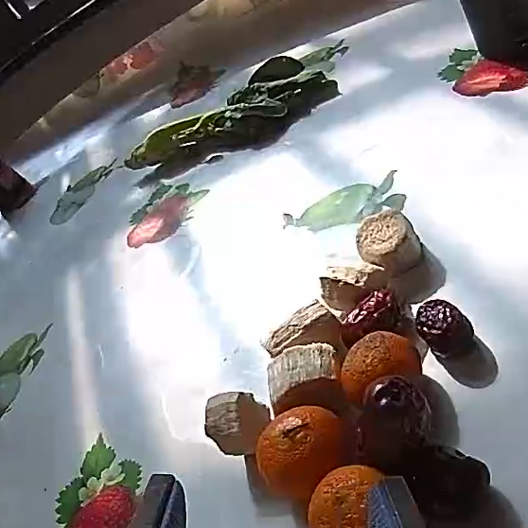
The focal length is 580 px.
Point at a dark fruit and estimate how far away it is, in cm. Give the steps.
Location: (447, 328)
Opposite edges: (423, 302), (466, 354)
Size in pixels = √((466 − 423)² + (354 − 302)²) = 67 px
Actual size ≈ 2.7 cm
Distance = focal length × actual size ÷ size in pixels = 580 × 2.7 ÷ 67 = 23.4 cm
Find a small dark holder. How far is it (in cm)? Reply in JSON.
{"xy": [509, 21], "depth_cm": 31.4}
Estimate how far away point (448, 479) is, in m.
0.172
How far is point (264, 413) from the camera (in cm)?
23.4
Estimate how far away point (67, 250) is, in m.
0.484
